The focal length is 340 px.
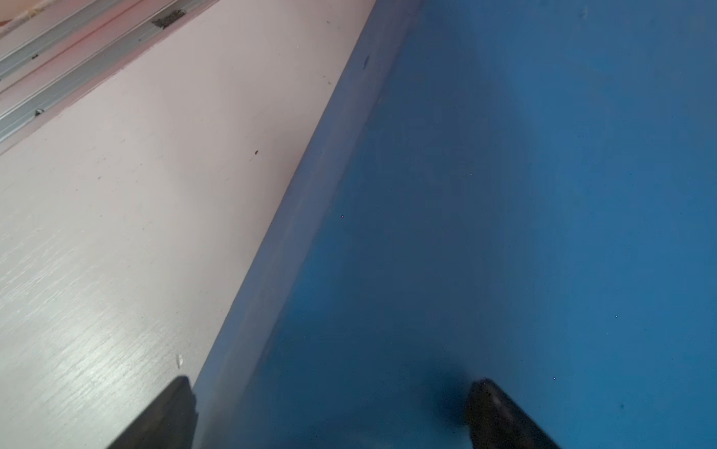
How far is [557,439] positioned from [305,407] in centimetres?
7.3

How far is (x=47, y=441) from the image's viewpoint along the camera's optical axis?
16.2cm

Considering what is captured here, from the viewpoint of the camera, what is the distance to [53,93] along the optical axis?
174 mm

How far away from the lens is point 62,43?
187 mm

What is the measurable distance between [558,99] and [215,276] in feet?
0.560

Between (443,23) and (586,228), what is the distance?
6.9cm

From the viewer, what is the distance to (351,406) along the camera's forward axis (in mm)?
89

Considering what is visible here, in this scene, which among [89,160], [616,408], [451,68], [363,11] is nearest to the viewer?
[451,68]

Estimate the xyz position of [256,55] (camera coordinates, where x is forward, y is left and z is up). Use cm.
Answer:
(18.9, 6.0, 9.1)

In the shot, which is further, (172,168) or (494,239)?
(172,168)

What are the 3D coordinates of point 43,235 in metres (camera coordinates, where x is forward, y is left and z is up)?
(0.159, 0.158, -0.005)

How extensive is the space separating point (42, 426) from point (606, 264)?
24.8cm

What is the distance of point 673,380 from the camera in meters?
0.119

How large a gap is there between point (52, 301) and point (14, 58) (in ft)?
0.458

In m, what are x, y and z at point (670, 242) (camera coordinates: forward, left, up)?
(0.117, -0.096, -0.005)

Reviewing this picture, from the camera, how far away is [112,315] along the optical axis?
0.556 feet

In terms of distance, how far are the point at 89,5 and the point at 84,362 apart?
19.9 cm

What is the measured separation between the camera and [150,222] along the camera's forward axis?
174mm

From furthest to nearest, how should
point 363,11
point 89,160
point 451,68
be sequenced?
1. point 363,11
2. point 89,160
3. point 451,68

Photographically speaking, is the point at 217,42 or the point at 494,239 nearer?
the point at 494,239

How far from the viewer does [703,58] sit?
117mm

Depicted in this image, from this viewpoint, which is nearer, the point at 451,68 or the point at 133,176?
the point at 451,68

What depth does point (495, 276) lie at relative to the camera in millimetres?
99
